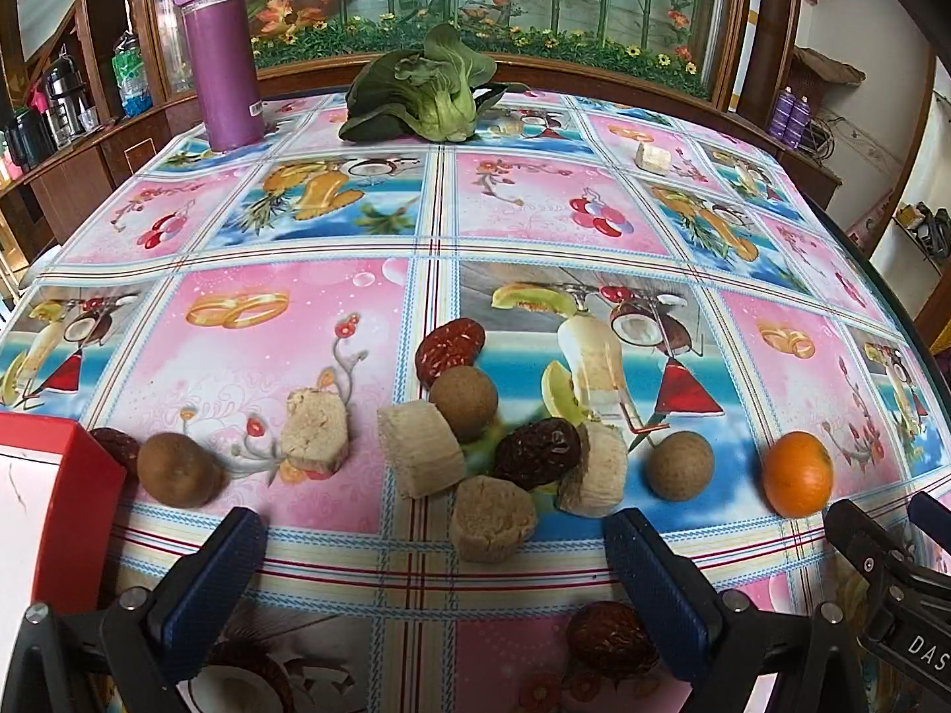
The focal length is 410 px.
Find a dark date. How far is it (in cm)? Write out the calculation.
Pixel: (537, 443)
Endpoints: (523, 424), (545, 485)
Span in the image = sqrt((545 - 523)^2 + (485 - 424)^2) = 65 px
Real span ≈ 1.8 cm
Depth = focal length * real span / span in the image = 410 * 1.8 / 65 = 11.4 cm
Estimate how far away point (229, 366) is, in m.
0.15
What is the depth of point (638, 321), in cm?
16.2
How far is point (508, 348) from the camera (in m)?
0.15
